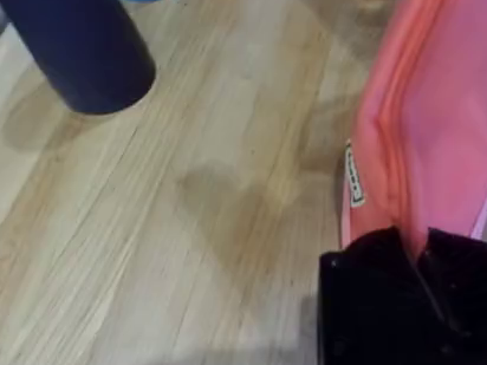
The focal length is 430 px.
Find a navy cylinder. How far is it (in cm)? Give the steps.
Position in the image: (73, 25)
Endpoints: (36, 60), (122, 7)
Size in pixels = sqrt((122 - 36)**2 + (60 - 7)**2) = 101 px
Physical size ~ 6.6 cm
Depth = focal length * physical size / size in pixels = 430 * 6.6 / 101 = 28.1 cm
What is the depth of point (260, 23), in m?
0.363
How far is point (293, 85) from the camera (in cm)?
33.3
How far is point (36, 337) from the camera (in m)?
0.250
